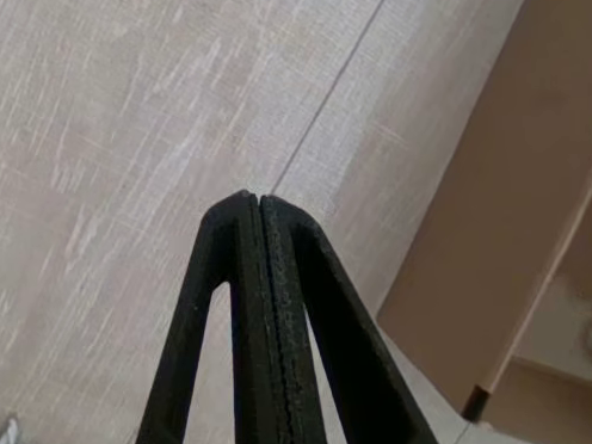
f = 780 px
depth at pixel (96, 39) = 395 millimetres
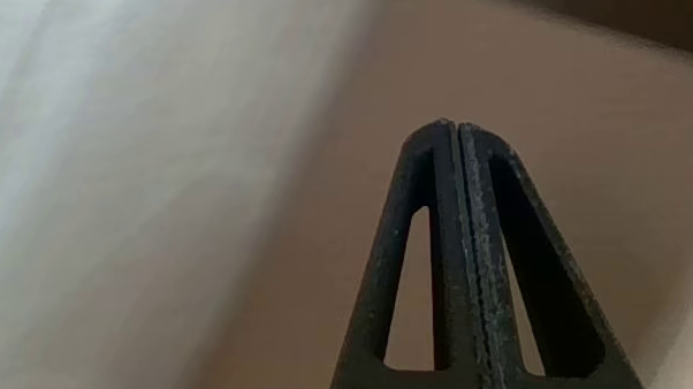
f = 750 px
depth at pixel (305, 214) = 229 millimetres
